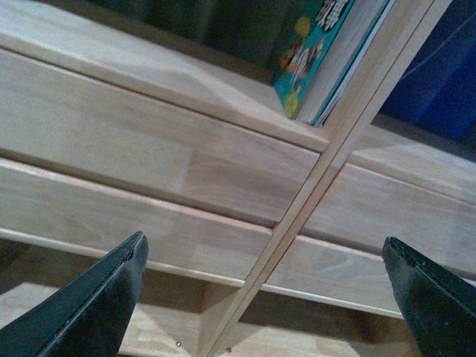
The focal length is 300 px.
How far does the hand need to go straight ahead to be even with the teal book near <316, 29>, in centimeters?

37.5 centimeters.

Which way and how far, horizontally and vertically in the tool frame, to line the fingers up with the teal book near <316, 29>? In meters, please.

Move the gripper 0.099 meters right and 0.049 meters up.

